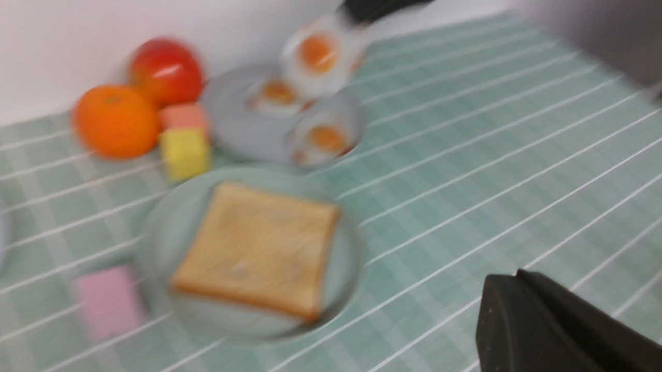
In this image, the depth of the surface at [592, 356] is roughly 8.5 cm.
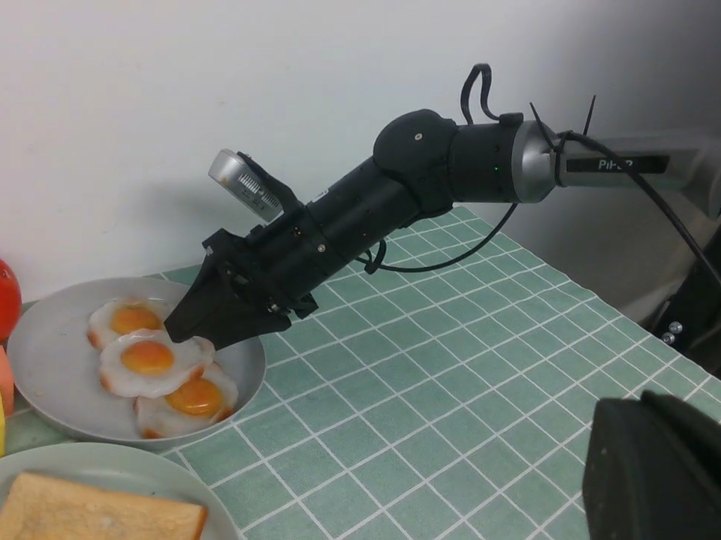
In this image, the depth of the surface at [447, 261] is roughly 80.0 cm.
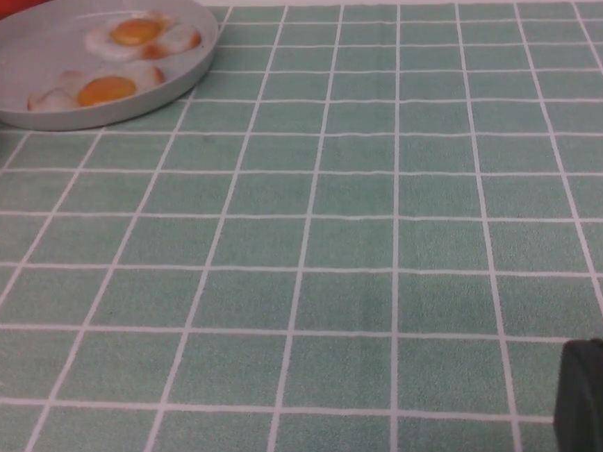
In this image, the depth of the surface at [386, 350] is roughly 27.7 cm.
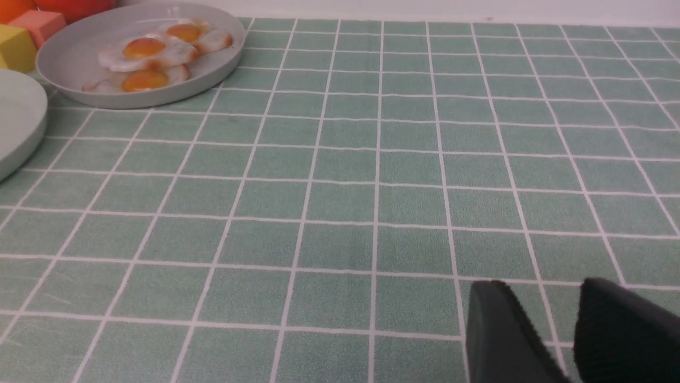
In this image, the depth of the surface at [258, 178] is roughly 34.7 cm.
